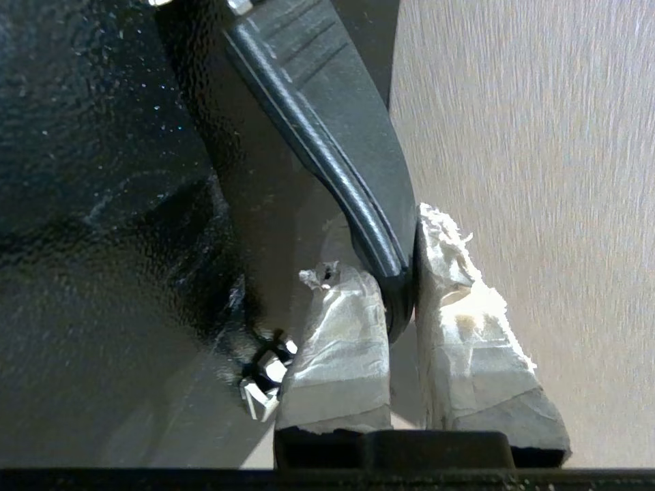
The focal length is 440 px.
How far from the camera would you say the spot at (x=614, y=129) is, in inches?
The depth is 6.9 in.
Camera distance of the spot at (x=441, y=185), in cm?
It's 24.1 cm away.
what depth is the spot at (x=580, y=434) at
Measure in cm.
I'd estimate 34.7 cm.
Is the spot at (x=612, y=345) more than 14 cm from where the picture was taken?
Yes.
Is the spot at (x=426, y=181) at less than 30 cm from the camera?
Yes.
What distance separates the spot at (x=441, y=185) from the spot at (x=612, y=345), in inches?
The distance is about 6.0 in.
